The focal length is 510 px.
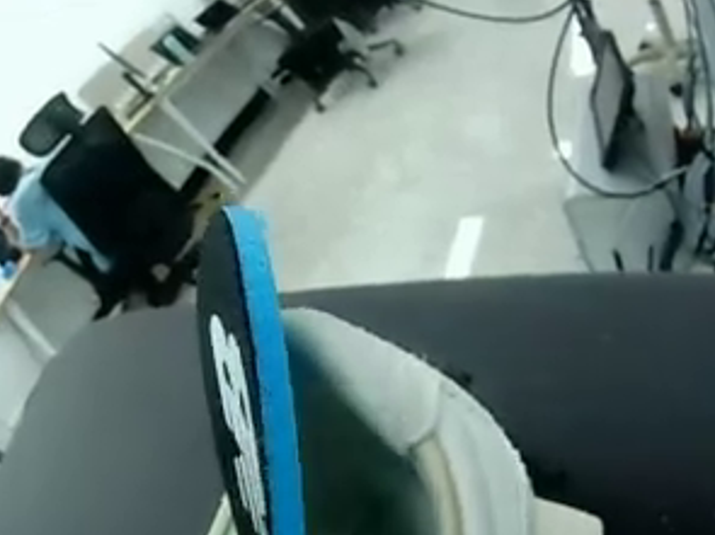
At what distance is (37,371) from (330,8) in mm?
2939

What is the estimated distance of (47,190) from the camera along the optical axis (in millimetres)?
1555

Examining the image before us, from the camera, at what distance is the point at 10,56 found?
247.9 centimetres

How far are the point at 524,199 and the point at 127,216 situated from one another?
141.0 centimetres

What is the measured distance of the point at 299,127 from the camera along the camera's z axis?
120.24 inches

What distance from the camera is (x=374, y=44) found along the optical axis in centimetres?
297.4

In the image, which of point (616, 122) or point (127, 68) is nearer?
point (616, 122)

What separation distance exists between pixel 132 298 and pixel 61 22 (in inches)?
80.60

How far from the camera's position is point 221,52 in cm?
351.3

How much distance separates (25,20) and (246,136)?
1.806 meters

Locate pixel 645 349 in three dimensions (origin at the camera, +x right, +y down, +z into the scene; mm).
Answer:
(113, 25, 176)

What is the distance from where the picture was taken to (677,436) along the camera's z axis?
0.479ft

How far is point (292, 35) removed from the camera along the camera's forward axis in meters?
3.310

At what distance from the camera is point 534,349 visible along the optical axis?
0.681 ft

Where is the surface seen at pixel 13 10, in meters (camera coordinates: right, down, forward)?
(-2.075, -1.860, 2.485)

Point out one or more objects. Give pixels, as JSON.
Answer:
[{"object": "insole", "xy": [253, 412]}]

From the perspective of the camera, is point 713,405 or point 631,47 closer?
point 713,405

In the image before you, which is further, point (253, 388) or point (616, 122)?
point (616, 122)
